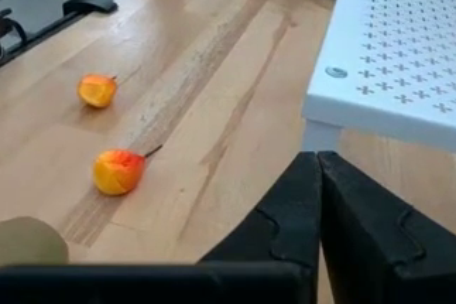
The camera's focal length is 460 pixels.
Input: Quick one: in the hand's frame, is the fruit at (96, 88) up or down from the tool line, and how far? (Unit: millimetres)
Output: down 74 mm
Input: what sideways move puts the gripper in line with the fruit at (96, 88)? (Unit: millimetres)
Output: left 155 mm
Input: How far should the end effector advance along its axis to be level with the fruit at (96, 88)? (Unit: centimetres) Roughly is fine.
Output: approximately 26 cm
